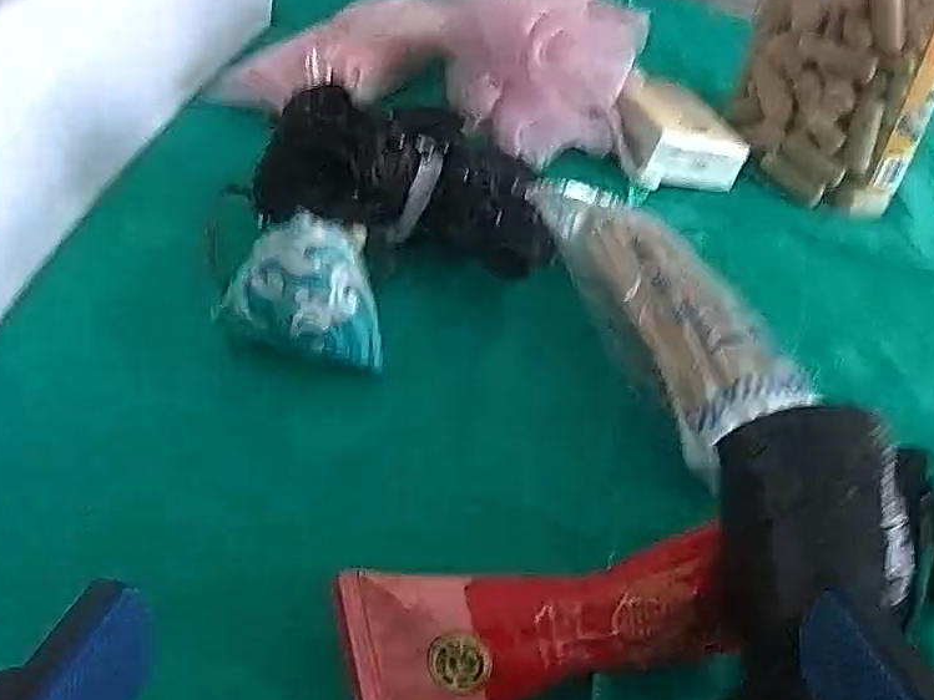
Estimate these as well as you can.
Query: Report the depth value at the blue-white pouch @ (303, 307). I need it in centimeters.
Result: 21.3 cm
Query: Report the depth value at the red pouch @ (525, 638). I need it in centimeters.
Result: 15.9 cm
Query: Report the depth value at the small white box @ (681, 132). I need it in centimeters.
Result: 32.8 cm
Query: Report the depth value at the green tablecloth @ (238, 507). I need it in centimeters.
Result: 19.3 cm
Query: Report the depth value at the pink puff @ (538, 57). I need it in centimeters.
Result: 30.0 cm
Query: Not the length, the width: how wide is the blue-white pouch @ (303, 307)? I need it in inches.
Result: 1.7 in
